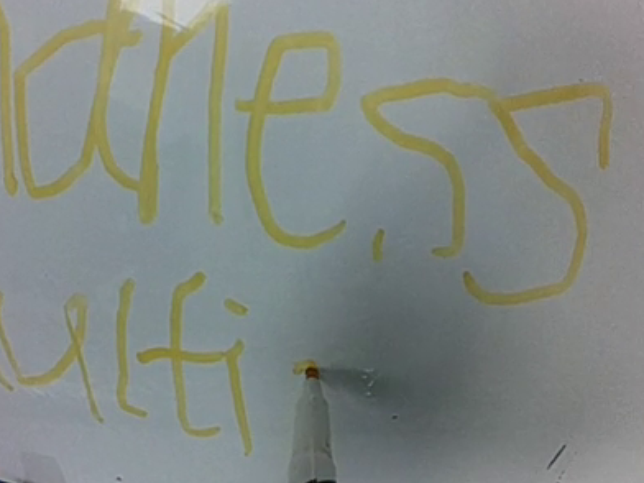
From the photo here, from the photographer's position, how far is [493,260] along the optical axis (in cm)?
12.7

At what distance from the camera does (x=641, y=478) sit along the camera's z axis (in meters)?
0.16

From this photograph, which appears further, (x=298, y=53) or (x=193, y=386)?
(x=193, y=386)

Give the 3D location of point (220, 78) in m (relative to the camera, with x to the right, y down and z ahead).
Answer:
(-0.020, -0.033, 0.110)

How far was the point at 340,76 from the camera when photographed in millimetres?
110

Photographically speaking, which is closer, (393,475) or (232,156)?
(232,156)

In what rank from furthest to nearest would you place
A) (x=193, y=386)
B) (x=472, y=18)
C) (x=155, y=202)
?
(x=193, y=386)
(x=155, y=202)
(x=472, y=18)

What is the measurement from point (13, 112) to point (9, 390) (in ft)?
0.29

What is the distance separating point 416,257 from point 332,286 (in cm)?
2.1

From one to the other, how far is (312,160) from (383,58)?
0.085ft

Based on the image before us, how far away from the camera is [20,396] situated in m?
0.15

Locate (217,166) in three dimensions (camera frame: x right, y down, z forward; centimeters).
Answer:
(-2.2, -1.6, 11.9)

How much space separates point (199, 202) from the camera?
0.404ft

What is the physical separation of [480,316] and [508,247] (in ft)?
0.06

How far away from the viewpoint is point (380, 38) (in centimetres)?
10.6

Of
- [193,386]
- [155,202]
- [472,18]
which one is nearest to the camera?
[472,18]

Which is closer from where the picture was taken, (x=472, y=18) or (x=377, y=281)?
(x=472, y=18)

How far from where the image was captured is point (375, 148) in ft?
0.38

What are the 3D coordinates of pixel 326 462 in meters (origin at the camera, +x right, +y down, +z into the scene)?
(0.001, 0.044, 0.108)

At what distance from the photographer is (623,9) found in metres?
0.10

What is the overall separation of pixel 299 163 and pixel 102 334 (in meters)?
0.07

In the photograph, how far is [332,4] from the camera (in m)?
0.10
